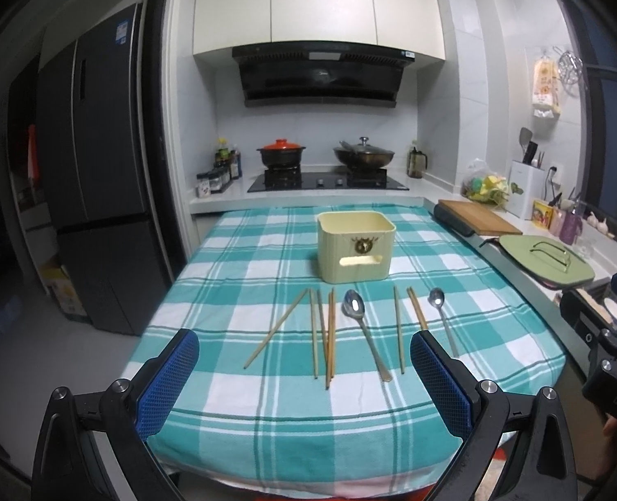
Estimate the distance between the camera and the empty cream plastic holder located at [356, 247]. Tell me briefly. About 0.520 metres.
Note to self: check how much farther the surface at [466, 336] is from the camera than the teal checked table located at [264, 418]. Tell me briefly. About 0.113 metres.
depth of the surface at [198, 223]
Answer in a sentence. Its depth is about 1.048 metres.
